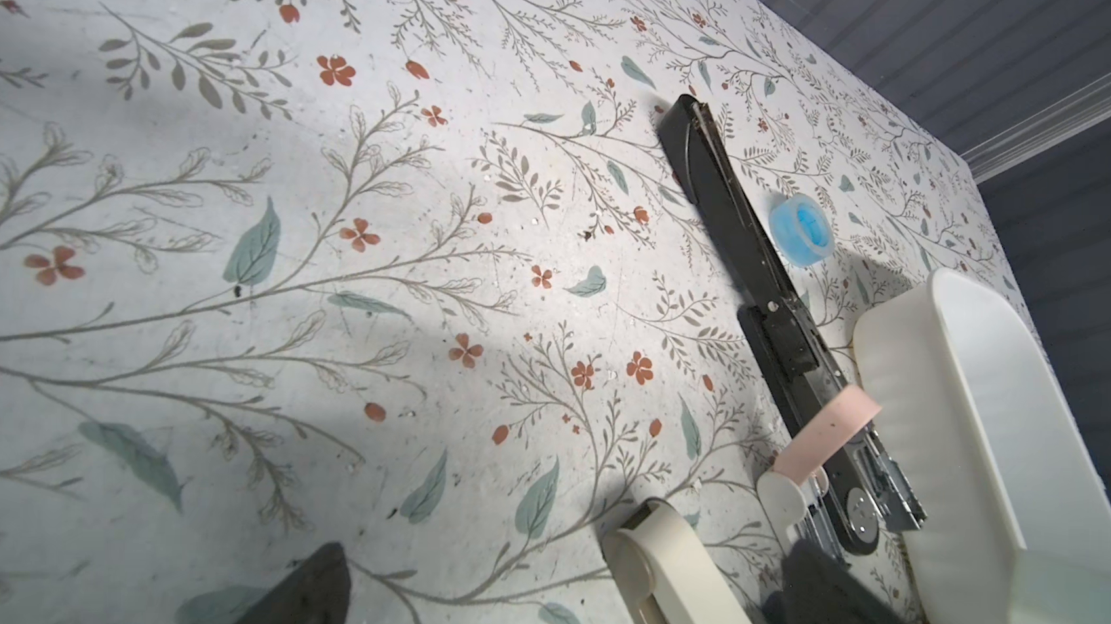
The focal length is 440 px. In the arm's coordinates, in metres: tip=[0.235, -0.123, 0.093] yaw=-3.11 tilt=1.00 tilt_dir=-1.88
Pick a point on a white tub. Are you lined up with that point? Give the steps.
White tub: at (978, 427)
Going straight down, the gripper lands at: (453, 558)
Gap right in the picture ≈ 0.280 m
Gap up in the picture ≈ 0.059 m
Picture right, in the arm's axes = (cos(yaw), sin(yaw)) = (cos(-3.11), sin(-3.11)) = (-1.000, -0.032)
Picture up, in the arm's axes = (-sin(yaw), cos(yaw)) = (0.032, -1.000)
Move = gap right × picture right + gap up × picture up = 0.280 × (-1.000, -0.032) + 0.059 × (0.032, -1.000) = (-0.278, -0.068) m
Target = tip + move = (0.235, -0.123) + (-0.278, -0.068) = (-0.043, -0.191) m
Length of the move = √((-0.278)² + (-0.068)²) = 0.286 m
Lined up (within 0.02 m)? 0.286 ≥ 0.02, so no
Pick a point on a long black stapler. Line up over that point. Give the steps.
Long black stapler: at (868, 492)
Going straight down, the gripper lands at: (453, 558)
Gap right in the picture ≈ 0.232 m
Gap up in the picture ≈ 0.028 m
Picture right, in the arm's axes = (cos(yaw), sin(yaw)) = (cos(-3.11), sin(-3.11)) = (-1.000, -0.032)
Picture up, in the arm's axes = (-sin(yaw), cos(yaw)) = (0.032, -1.000)
Move = gap right × picture right + gap up × picture up = 0.232 × (-1.000, -0.032) + 0.028 × (0.032, -1.000) = (-0.231, -0.035) m
Target = tip + move = (0.235, -0.123) + (-0.231, -0.035) = (0.004, -0.158) m
Length of the move = √((-0.231)² + (-0.035)²) = 0.234 m
Lined up to begin with (within 0.02 m)? 0.234 ≥ 0.02, so no
